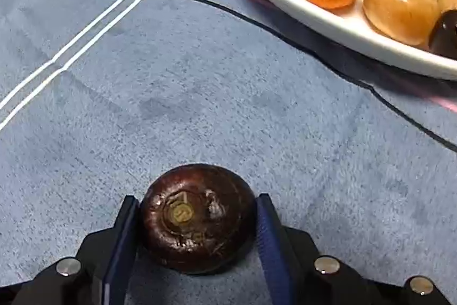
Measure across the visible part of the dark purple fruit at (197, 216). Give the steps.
True span ≈ 4.0 cm
Opposite edges: (197, 163), (197, 274)
Span in the image = 274 - 163 = 111 px
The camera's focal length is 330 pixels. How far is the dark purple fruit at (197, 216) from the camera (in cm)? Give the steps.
Depth = focal length · true span / span in the image = 330 · 4.0 / 111 = 11.9 cm
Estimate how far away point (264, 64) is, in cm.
16.4
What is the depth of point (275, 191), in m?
0.129
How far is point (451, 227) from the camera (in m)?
0.105
